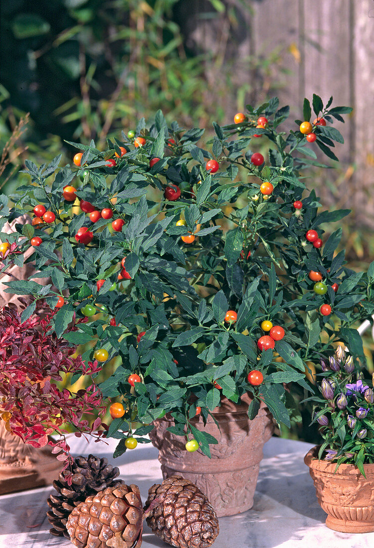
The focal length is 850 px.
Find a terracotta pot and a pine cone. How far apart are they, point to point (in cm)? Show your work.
Terracotta pot: at (226, 455), depth ≈ 118.5 cm
Pine cone: at (79, 488), depth ≈ 117.8 cm
Offset across the image ≈ 21.0 cm
Depth offset = 118.5 - 117.8 = 0.7 cm
Total distance = √(offset across the image² + depth offset²) = √(21.0² + 0.7²) = 21.0 cm
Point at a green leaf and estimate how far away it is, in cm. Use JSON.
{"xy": [284, 376], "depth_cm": 108.3}
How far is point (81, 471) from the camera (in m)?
1.191
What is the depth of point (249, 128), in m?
1.268
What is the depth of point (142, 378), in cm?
111.5
